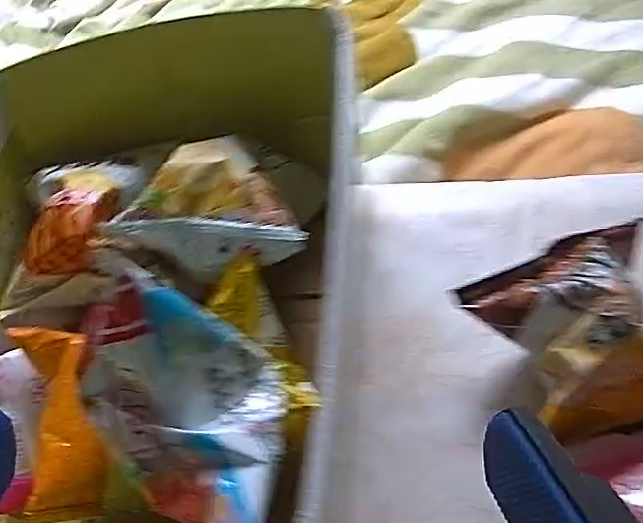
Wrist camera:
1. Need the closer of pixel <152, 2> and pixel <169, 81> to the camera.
Pixel <169, 81>.
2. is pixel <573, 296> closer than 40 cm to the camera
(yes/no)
Yes.
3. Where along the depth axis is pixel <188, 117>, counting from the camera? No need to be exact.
Approx. 40 cm.
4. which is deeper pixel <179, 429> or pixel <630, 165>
Pixel <630, 165>.
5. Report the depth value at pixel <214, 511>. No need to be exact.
Approx. 19 cm.
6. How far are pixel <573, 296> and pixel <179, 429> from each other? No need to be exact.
Approx. 19 cm.
